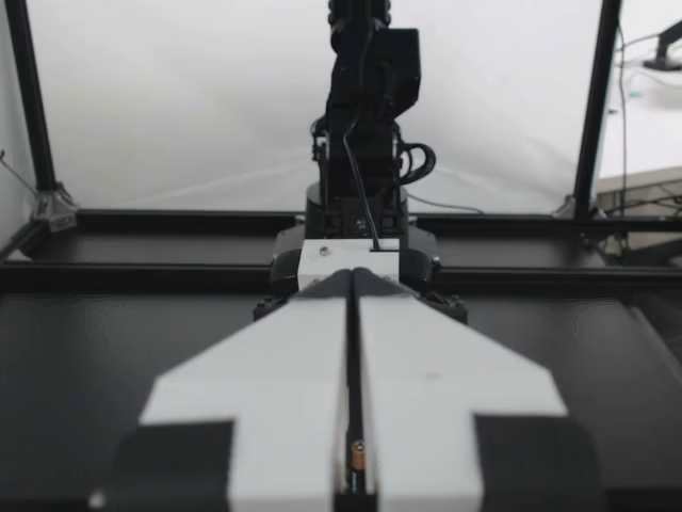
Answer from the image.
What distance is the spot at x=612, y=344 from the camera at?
65.9 cm

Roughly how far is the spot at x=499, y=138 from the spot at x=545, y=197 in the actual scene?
11.0 cm

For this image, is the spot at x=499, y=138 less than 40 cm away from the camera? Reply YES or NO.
NO

